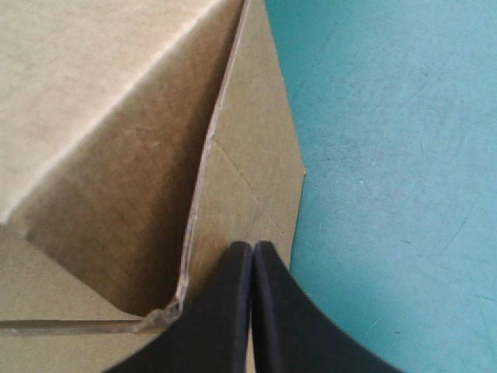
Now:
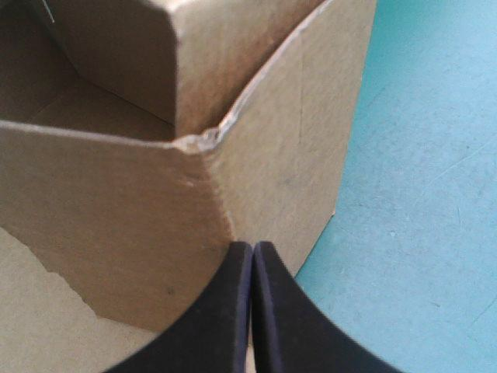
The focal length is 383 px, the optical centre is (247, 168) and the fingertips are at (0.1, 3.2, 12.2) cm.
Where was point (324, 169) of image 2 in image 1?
[282, 165]
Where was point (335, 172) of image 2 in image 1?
[293, 154]
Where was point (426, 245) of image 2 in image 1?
[394, 187]
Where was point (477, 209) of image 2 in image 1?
[440, 140]
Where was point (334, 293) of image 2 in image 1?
[315, 248]
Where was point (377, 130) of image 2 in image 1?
[335, 75]
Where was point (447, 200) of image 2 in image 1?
[410, 136]
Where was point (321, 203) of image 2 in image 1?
[290, 186]
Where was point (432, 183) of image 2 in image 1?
[394, 121]
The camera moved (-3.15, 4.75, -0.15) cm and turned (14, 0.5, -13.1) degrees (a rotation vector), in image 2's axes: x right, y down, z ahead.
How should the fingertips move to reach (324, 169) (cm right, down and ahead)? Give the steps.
Same point in image 1: (282, 165)
Lens distortion: small
Corrected for the turn = (282, 165) rotated by (-14, -0.5, 13.1) degrees = (269, 267)
Parallax in y = 267 − 169 = 98 px
Pixels from centre = 267 − 168 = 99 px
Depth = (focal length × move down − pixels from centre × move ahead) / parallax = (383 × 4.75 − 99 × (-0.15)) / 98 = (1819.25 − (-14.85)) / 98 = 1834.1 / 98 = 18.7 cm
Right of the camera = (x − centre x) × depth / focal length = (324 − 247) × 18.7 / 383 = 3.8 cm
Down from the camera = (y − centre y) × depth / focal length = (169 − 168) × 18.7 / 383 = 0.0 cm
From the fingertips = (right, down, depth) − fingertips = (3.8, 0.0, 18.7) − (0.1, 3.2, 12.2) = (3.7, -3.2, 6.5) cm
Is that point where the fingertips would close? no
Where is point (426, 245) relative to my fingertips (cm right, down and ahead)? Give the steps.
Same point in image 1: (394, 187)
Lens distortion: small
Corrected for the turn = (394, 187) rotated by (-14, -0.5, 13.1) degrees = (378, 318)
Parallax in y = 318 − 245 = 73 px
Pixels from centre = 318 − 168 = 150 px
Depth = (focal length × move down − pixels from centre × move ahead) / parallax = (383 × 4.75 − 150 × (-0.15)) / 73 = (1819.25 − (-22.5)) / 73 = 1841.75 / 73 = 25.2 cm
Right of the camera = (x − centre x) × depth / focal length = (426 − 247) × 25.2 / 383 = 11.8 cm
Down from the camera = (y − centre y) × depth / focal length = (245 − 168) × 25.2 / 383 = 5.1 cm
From the fingertips = (right, down, depth) − fingertips = (11.8, 5.1, 25.2) − (0.1, 3.2, 12.2) = (11.7, 1.9, 13.0) cm
Is that point where the fingertips would close? no
